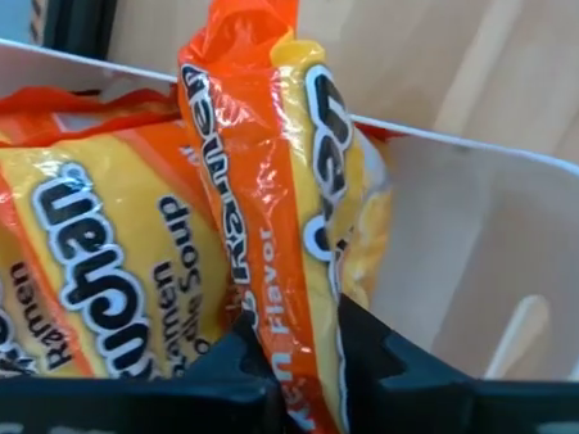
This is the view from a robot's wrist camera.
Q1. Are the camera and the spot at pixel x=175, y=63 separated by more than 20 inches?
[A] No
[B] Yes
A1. [A]

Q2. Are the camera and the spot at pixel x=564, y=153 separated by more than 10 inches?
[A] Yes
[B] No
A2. [B]

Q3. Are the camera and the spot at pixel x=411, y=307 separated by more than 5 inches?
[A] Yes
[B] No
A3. [A]

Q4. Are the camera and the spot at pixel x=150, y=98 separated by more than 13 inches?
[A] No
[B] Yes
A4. [A]

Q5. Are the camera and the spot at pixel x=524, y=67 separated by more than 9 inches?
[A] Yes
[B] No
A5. [B]

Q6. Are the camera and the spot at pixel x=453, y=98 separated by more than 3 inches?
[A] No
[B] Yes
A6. [B]

